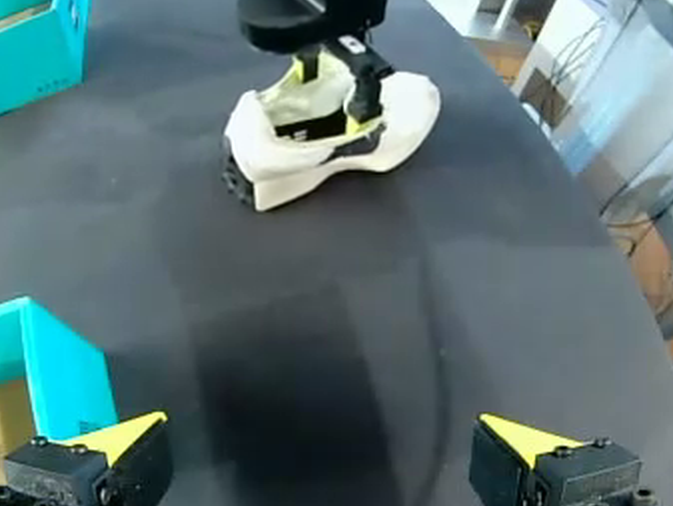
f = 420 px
(1) Let me know the depth of the surface at column 294, row 69. I need it in cm. Roughly is fine.
Solution: about 41 cm
(2) depth from camera for the surface at column 592, row 117
I need it in cm. Roughly is fine.
Solution: about 75 cm
(3) Which is closer to where the photo was taken from, the surface at column 302, row 197 or the surface at column 520, row 49?
Solution: the surface at column 302, row 197
(4) From this vantage point, how far off is the surface at column 618, row 357? I need it in cm. Roughly is fine.
Solution: about 42 cm
(5) How far does the camera sit from the surface at column 432, row 253? I need it in cm. Roughly is fine.
Solution: about 45 cm
(6) Tell me how far into the scene the surface at column 212, row 173 sits, measured from the camera. I need it in cm. Roughly is fine.
Solution: about 46 cm
(7) How far apart, point to point, are the surface at column 302, row 197 and the surface at column 432, row 253? I need it in cm. Roughly is fine.
Solution: about 15 cm
